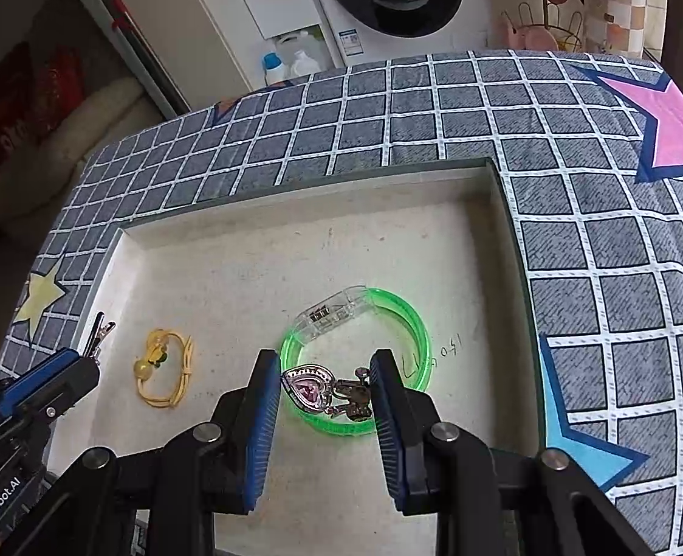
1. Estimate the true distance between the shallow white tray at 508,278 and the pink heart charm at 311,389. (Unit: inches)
4.5
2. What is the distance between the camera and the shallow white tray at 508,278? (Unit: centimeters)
17.9
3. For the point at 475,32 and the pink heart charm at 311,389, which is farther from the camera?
point at 475,32
